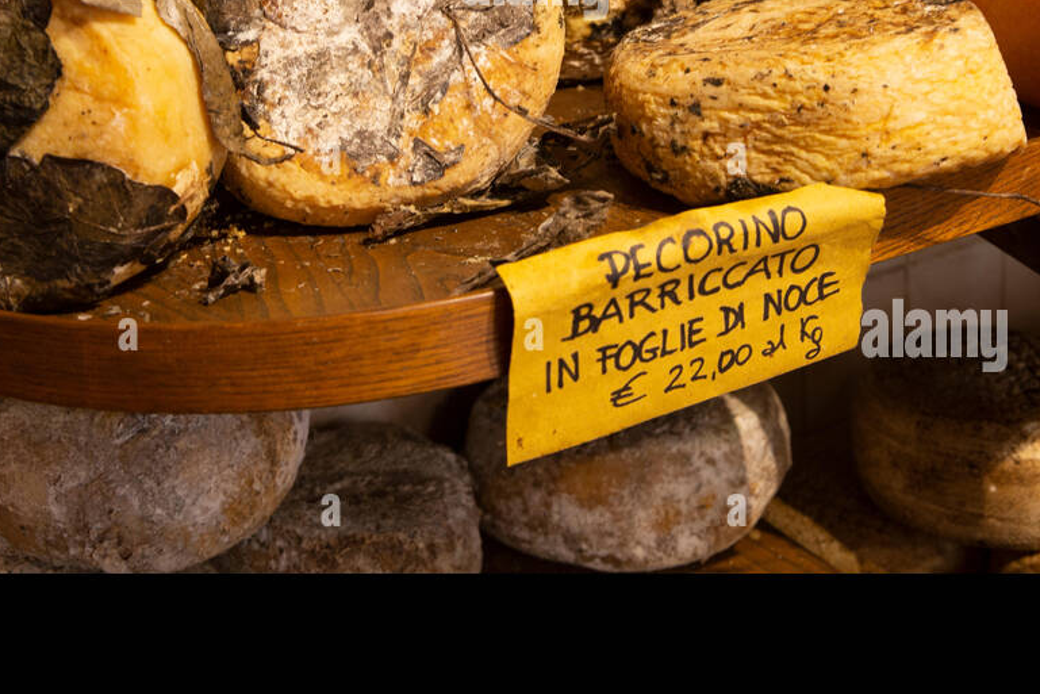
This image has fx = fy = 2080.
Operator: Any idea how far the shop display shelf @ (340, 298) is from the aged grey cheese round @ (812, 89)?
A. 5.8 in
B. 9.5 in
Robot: B.
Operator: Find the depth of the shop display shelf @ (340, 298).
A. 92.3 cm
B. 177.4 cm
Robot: A.
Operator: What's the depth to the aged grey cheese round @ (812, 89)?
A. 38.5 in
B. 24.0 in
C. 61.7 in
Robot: A.
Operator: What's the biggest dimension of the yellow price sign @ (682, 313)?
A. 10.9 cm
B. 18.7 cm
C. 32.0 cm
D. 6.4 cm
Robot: B.
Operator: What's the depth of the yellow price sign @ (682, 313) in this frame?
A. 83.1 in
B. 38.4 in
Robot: B.
